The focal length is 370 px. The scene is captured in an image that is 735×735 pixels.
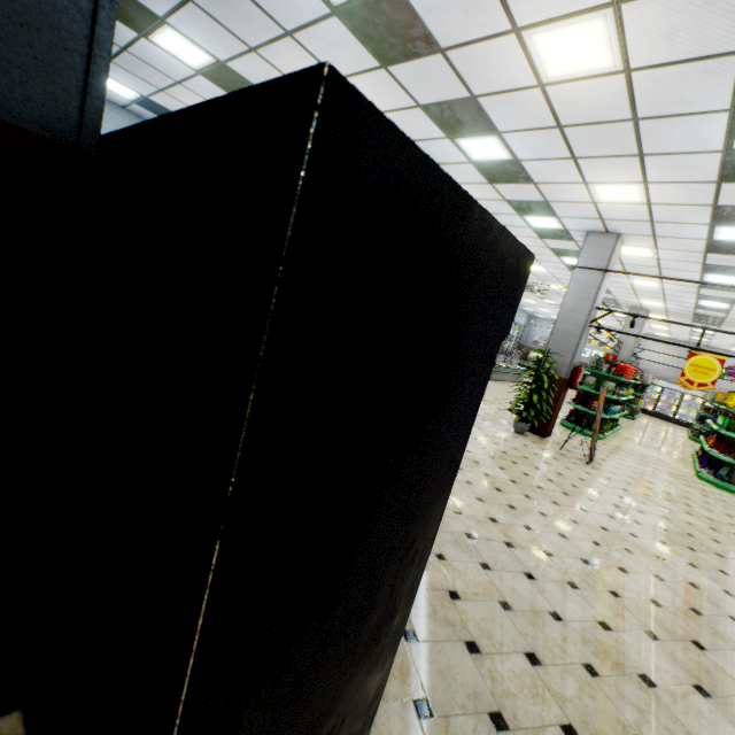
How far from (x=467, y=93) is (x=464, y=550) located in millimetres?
5563

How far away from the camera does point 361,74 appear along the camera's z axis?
16.7ft

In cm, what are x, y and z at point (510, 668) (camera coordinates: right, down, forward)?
(93, 196, 239)

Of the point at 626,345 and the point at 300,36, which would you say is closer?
the point at 300,36

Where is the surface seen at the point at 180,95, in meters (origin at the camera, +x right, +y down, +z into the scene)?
(-3.78, -5.50, 7.44)

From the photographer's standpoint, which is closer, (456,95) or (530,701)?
(530,701)

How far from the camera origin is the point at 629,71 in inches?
149

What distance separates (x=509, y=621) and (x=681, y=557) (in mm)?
3515

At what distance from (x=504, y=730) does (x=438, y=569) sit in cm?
120

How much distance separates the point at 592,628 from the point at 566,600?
11.1 inches

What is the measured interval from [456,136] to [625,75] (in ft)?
8.53

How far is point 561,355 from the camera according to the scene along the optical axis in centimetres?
850

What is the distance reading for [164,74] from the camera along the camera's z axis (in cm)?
669

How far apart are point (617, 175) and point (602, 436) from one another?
7.80 m

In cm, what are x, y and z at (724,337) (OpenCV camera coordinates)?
(1701, -145, 1753)

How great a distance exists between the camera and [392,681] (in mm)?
2098

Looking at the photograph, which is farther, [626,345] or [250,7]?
[626,345]

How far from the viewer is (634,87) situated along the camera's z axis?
3990 millimetres

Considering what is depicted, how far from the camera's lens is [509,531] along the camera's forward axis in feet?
13.6

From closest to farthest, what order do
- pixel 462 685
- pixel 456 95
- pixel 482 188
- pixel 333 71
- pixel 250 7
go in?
1. pixel 333 71
2. pixel 462 685
3. pixel 250 7
4. pixel 456 95
5. pixel 482 188

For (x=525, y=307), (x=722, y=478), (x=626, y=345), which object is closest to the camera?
(x=722, y=478)

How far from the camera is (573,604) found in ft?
10.5

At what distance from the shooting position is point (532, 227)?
9.52 meters
